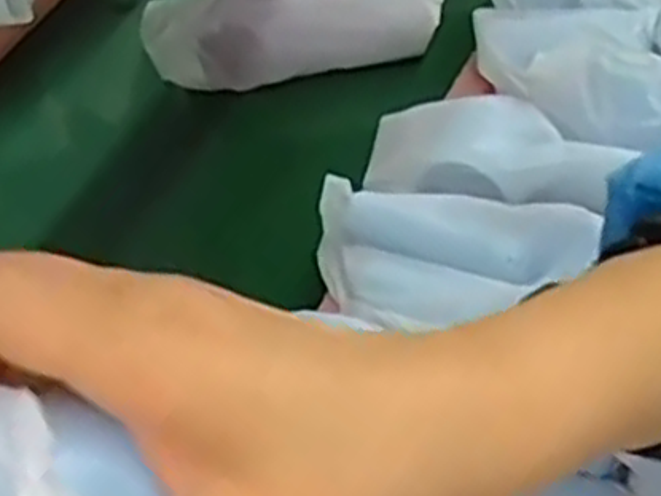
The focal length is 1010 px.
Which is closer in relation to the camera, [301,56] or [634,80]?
[634,80]

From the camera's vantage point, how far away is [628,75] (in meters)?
0.530

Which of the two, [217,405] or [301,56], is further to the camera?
[301,56]

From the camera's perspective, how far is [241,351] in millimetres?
215

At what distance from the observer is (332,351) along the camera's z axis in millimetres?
226

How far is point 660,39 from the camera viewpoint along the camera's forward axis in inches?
22.29

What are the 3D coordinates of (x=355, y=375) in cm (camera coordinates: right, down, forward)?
(0.6, 2.8, 22.5)

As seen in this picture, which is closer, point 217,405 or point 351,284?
point 217,405

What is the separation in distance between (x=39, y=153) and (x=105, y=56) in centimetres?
9.7

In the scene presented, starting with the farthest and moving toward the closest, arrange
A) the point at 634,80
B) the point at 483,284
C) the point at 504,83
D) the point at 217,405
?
the point at 504,83 > the point at 634,80 > the point at 483,284 > the point at 217,405

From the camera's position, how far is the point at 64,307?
0.707 ft

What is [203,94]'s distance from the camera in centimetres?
70.1

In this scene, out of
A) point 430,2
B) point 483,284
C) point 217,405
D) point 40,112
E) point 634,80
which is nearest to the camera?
point 217,405

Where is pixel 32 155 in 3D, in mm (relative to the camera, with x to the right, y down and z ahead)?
(-235, -73, 794)

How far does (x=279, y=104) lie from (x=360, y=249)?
233 millimetres

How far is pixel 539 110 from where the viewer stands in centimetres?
55.0

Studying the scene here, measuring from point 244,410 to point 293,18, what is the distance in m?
0.493

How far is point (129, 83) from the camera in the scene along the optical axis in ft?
2.746

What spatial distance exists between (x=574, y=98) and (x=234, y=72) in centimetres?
24.7

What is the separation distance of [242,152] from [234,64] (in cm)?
7.6

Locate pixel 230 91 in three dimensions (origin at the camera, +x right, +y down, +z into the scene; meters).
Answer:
(-0.070, -0.109, 0.703)

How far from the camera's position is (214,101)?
71.1 cm

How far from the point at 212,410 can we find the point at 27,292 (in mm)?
48
